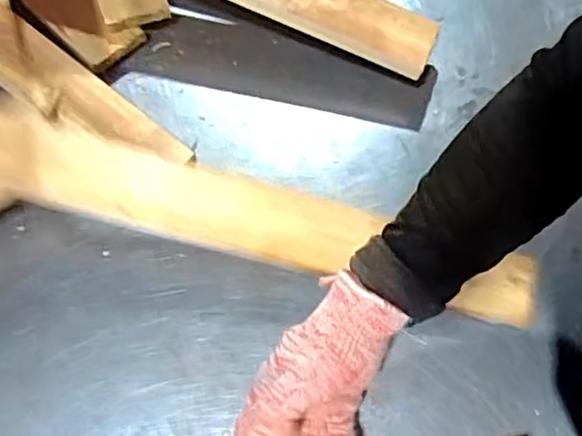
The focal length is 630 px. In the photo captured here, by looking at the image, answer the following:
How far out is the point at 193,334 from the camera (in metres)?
0.524

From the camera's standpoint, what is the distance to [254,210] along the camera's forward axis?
50.6 cm

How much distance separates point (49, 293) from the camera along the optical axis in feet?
1.771

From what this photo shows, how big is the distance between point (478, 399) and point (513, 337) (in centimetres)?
6.0

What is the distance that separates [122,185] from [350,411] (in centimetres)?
24.3

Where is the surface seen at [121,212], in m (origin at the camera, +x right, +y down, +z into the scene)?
(-0.129, -0.002, 0.491)

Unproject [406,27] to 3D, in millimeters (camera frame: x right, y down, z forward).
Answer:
(104, -166, 584)

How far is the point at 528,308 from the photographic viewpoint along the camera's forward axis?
0.506 m

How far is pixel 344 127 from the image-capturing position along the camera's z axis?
59.1 centimetres

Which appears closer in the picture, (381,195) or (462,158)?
(462,158)

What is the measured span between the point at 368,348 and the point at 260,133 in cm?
25.4

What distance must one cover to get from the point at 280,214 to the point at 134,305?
14.9cm

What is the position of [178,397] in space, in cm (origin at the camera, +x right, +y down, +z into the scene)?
(-9.1, 14.7, 50.1)

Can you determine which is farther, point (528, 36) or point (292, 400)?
point (528, 36)

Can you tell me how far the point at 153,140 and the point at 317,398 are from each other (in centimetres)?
28.7

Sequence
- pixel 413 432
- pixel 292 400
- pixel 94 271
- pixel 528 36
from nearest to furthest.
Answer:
pixel 292 400, pixel 413 432, pixel 94 271, pixel 528 36

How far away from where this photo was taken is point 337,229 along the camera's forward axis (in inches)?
19.86

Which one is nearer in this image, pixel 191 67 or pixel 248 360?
pixel 248 360

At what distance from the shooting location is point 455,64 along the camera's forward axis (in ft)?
2.006

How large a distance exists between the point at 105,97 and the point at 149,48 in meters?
0.079

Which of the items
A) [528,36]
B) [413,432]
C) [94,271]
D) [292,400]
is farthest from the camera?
[528,36]

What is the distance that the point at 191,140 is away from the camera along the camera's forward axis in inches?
23.36

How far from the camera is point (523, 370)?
49.6 centimetres
